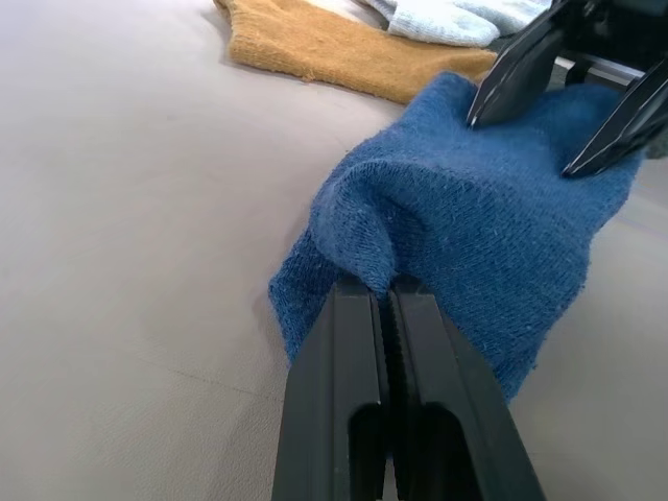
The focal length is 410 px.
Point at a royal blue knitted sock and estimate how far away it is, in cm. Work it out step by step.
Location: (491, 252)
Edge pixels: (338, 165), (578, 293)
Size in pixels = sqrt((578 - 338)^2 + (293 - 165)^2) = 272 px
Physical size ≈ 7.1 cm
Distance from the camera = focal length * physical size / size in pixels = 410 * 7.1 / 272 = 10.7 cm
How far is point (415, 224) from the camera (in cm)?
10.4
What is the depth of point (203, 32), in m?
0.191
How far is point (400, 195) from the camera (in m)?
0.102
